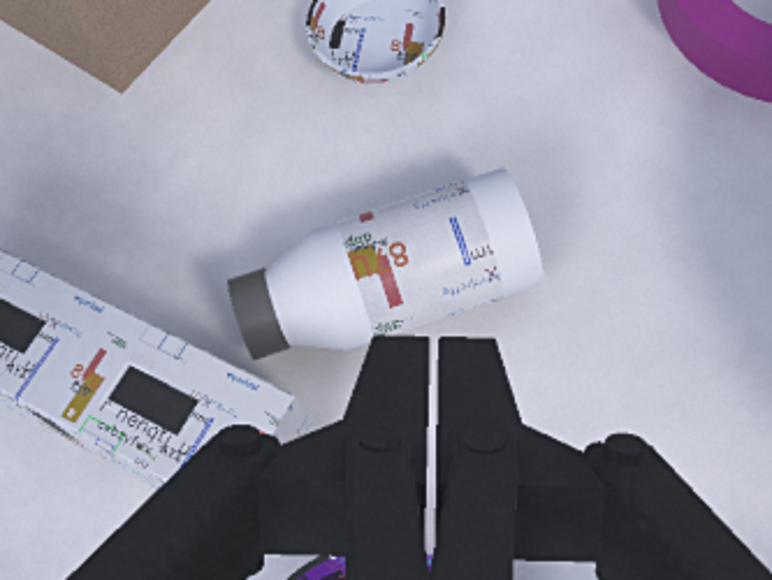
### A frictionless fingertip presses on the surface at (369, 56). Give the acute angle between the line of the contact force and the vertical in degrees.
0

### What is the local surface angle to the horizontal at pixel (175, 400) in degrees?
0

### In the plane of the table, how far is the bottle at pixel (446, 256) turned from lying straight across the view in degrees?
17

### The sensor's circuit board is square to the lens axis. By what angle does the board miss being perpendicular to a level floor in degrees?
65

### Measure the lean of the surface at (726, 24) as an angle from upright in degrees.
90

